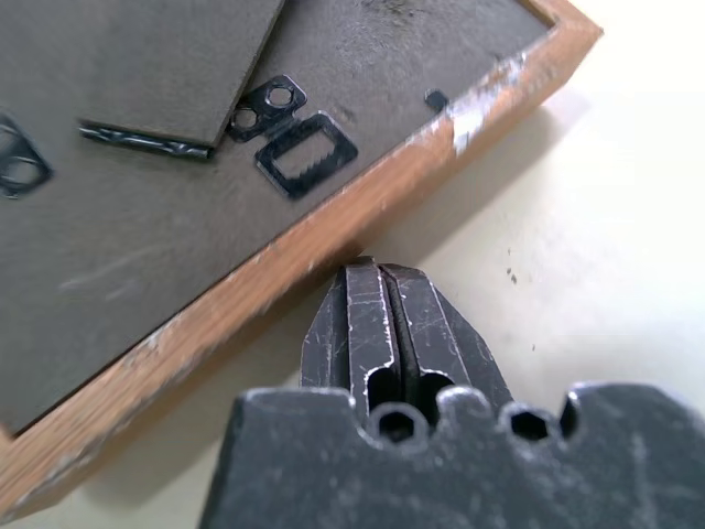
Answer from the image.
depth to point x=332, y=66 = 4.2 inches.
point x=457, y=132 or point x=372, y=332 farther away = Point x=457, y=132.
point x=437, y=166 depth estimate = 3.7 inches.
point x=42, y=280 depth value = 3.6 inches.
